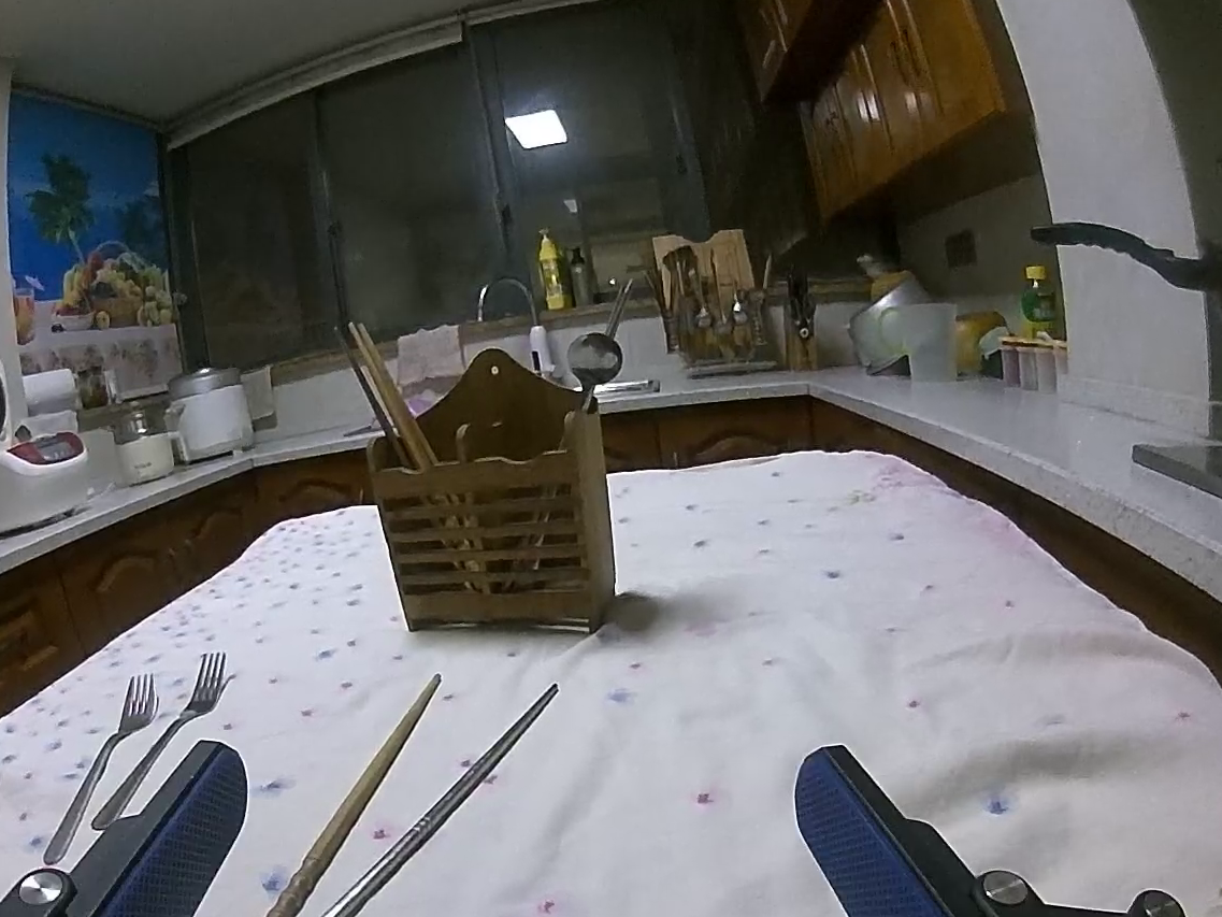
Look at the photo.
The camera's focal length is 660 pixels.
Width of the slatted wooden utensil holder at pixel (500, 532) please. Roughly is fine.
15 cm
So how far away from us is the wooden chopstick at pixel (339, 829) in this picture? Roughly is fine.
Looks like 26 cm.
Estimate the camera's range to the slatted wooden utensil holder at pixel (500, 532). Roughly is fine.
Depth: 42 cm.
